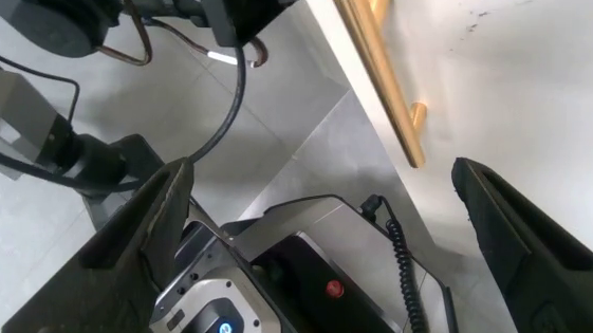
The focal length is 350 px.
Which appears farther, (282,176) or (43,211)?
(282,176)

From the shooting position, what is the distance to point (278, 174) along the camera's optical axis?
131.9cm

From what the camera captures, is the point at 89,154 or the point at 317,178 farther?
the point at 317,178

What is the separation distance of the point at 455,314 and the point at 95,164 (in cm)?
75.4

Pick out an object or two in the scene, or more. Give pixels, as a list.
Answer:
- gold handle (387, 80)

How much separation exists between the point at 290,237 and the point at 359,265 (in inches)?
6.86

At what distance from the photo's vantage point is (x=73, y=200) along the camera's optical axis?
84.5 centimetres

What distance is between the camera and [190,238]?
1.878 ft

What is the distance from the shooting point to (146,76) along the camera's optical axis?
78.7cm

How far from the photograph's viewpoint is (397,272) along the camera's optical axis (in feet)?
2.423

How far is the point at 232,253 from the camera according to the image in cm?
59.9

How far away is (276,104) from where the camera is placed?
1.099 meters

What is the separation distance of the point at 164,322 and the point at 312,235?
1.235ft

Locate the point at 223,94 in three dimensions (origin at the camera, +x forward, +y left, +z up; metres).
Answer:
(0.951, 0.201, 0.197)

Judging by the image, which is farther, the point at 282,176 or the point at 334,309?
the point at 282,176

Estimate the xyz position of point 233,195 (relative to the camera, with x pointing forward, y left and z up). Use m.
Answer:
(1.224, 0.226, -0.103)

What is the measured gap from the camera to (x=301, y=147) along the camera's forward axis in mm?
1302

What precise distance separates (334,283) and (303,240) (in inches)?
4.75
